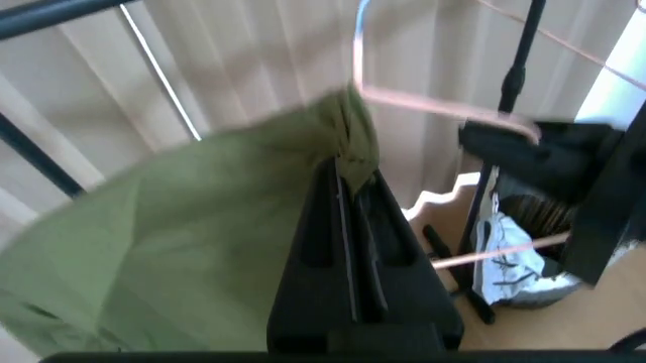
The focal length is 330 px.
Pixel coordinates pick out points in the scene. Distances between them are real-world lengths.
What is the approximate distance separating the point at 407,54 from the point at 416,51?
24 millimetres

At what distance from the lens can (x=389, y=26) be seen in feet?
2.176

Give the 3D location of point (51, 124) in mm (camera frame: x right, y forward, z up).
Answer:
(-443, 538, 92)

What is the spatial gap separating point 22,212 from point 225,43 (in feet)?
1.652

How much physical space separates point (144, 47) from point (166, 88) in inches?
2.90

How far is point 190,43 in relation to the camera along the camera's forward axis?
20.94 inches

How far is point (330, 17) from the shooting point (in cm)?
60.6

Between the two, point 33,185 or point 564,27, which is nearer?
point 33,185

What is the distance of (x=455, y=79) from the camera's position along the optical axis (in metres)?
0.833

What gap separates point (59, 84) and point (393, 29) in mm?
597

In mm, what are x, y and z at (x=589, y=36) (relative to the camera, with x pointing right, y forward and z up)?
(737, 899, 393)

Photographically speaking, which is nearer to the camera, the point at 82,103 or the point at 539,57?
the point at 82,103

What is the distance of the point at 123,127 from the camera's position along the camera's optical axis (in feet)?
1.910

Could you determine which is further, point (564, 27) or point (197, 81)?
point (564, 27)

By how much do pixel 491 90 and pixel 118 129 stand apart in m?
0.905

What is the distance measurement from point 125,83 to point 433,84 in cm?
66.4

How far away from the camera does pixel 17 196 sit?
592 millimetres

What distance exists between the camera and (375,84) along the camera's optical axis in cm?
75.6

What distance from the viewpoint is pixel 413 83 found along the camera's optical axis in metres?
0.785

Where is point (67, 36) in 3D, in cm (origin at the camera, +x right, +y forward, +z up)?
(-36.0, 46.4, 20.4)

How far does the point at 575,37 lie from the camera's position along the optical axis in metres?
0.882
